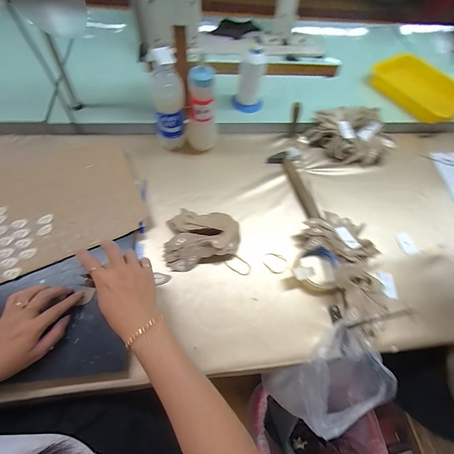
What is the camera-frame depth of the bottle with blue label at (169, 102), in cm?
53.8
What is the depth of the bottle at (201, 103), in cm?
55.9
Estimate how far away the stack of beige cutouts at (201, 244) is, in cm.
49.4
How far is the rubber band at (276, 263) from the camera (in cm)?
50.5
